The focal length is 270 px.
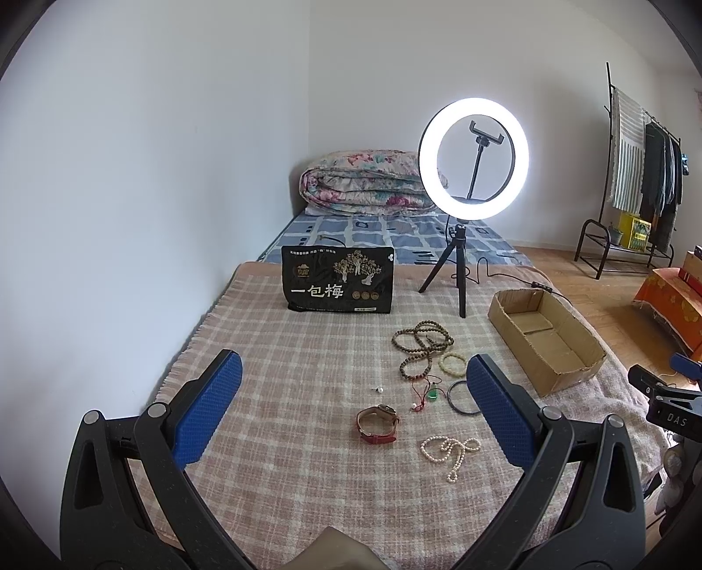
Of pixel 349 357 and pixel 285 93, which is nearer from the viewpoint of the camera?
pixel 349 357

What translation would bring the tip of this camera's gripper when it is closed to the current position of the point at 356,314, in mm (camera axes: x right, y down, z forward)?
(11, 48, 453)

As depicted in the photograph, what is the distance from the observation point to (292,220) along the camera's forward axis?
1.336 m

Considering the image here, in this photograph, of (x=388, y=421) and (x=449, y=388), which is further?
(x=449, y=388)

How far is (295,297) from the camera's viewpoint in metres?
0.582

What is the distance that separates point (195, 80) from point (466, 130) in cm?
168.7

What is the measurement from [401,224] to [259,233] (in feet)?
2.132

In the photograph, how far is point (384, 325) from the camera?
54.9 centimetres

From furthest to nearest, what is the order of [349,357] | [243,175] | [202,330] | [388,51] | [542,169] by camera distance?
1. [542,169]
2. [388,51]
3. [243,175]
4. [202,330]
5. [349,357]

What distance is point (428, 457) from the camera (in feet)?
0.941

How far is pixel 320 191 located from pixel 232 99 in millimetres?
722

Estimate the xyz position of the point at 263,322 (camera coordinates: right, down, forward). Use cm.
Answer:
(-18.9, 9.8, 55.2)

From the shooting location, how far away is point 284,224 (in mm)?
1236

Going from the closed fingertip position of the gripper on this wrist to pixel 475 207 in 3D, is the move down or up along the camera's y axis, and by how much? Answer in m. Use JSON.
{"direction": "up", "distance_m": 0.179}

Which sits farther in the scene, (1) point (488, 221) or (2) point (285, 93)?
(1) point (488, 221)

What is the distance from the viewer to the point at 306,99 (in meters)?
1.402

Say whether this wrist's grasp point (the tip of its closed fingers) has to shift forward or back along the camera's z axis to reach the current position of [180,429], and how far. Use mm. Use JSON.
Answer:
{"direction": "back", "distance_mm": 72}

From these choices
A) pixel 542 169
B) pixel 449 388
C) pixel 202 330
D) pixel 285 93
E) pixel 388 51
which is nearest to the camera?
pixel 449 388

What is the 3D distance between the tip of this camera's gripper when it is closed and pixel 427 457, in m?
0.279

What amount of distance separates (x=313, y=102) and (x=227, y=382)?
1.812 meters

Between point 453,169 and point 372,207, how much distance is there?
794mm

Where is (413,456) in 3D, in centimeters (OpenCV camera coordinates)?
(8.2, 23.9, 29.3)

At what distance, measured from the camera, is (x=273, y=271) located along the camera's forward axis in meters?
0.751

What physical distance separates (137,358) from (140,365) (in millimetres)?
14

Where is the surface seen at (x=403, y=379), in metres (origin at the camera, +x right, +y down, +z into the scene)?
(0.086, 0.171, 0.417)

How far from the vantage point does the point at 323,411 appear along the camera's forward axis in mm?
362

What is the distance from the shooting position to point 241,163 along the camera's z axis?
0.718 meters
